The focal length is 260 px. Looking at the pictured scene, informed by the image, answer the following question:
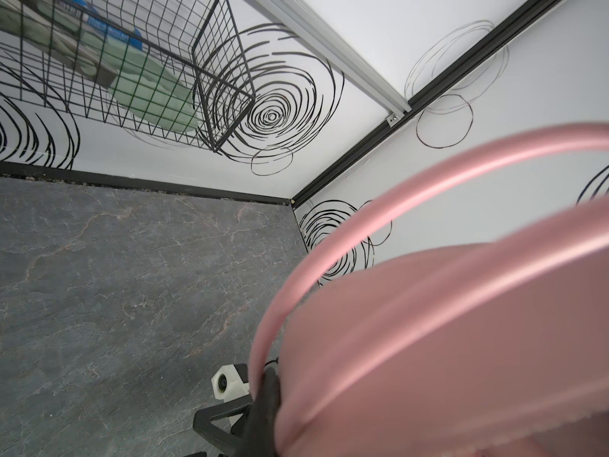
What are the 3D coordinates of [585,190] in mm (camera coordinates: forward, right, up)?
(492, 493, 63)

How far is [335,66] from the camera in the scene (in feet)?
1.620

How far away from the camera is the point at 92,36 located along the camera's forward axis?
0.182 m

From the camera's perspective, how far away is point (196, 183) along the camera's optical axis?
63.7 cm

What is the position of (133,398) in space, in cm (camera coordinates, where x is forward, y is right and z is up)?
(36.7, -26.4, -24.4)

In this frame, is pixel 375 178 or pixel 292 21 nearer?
pixel 292 21

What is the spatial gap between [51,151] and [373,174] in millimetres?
722

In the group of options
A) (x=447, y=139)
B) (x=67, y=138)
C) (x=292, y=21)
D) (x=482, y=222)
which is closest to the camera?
(x=292, y=21)

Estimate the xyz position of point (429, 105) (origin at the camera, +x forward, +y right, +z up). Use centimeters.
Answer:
(65.8, 30.3, 28.2)

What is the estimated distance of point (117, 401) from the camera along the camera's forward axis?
35.3cm

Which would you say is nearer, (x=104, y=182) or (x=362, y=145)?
(x=104, y=182)

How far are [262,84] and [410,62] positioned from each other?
31.6 centimetres

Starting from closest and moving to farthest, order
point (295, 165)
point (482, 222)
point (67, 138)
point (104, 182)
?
point (67, 138)
point (104, 182)
point (482, 222)
point (295, 165)

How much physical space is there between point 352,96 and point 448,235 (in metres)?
0.374

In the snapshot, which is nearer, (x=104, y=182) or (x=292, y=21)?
(x=292, y=21)

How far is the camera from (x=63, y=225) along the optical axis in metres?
0.393

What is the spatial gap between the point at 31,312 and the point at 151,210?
0.804ft

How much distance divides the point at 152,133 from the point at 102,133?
80mm

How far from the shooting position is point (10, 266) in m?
0.330

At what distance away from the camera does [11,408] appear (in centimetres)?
28.2

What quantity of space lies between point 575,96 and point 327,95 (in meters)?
0.443

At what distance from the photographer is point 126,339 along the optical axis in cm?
39.2

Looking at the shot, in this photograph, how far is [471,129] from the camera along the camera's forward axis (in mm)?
602
